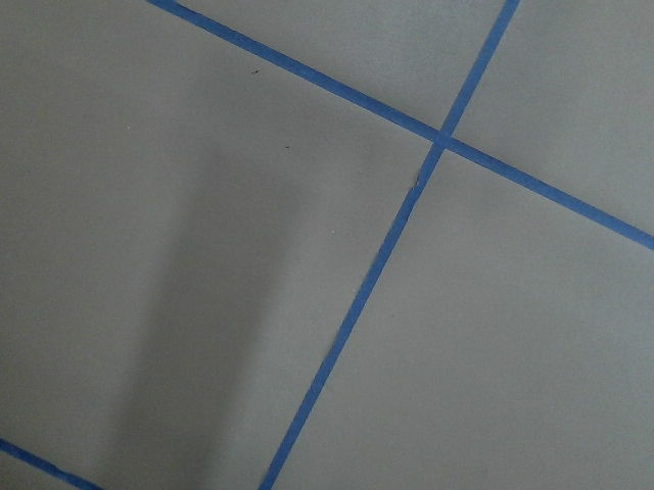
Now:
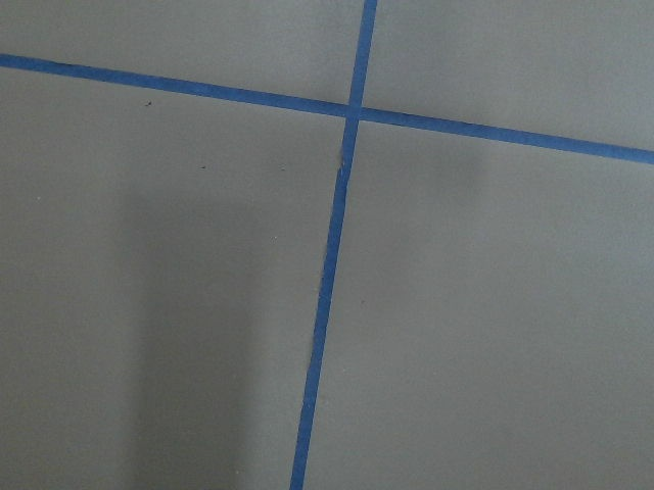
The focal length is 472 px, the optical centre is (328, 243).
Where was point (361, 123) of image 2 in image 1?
[446, 151]
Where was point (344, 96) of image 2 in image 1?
[439, 122]
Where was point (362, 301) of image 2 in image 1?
[392, 314]
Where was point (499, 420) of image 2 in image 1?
[479, 457]
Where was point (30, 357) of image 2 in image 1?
[79, 269]
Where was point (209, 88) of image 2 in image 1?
[316, 75]
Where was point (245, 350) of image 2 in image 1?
[274, 324]
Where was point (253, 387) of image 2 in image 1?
[271, 359]
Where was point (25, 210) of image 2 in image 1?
[113, 135]
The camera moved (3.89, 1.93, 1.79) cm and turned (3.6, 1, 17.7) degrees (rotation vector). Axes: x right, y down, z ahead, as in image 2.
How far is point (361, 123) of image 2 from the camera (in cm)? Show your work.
Match in image 1: (446, 151)
Lens distortion: small
Corrected for the turn = (446, 151) rotated by (-3.6, -1, -17.7) degrees = (408, 152)
Shift in x = 408 - 361 = 47 px
Pixels from centre = 408 - 328 = 80 px
Depth = (focal length * move right - pixels from centre * move ahead) / shift = (472 * 3.89 - 80 * 1.79) / 47 = (1836.08 - 143.2) / 47 = 1692.88 / 47 = 36.0 cm
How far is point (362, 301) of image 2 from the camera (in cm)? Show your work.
Match in image 1: (392, 314)
Lens distortion: small
Corrected for the turn = (392, 314) rotated by (-3.6, -1, -17.7) degrees = (408, 322)
Shift in x = 408 - 362 = 46 px
Pixels from centre = 408 - 328 = 80 px
Depth = (focal length * move right - pixels from centre * move ahead) / shift = (472 * 3.89 - 80 * 1.79) / 46 = (1836.08 - 143.2) / 46 = 1692.88 / 46 = 36.8 cm
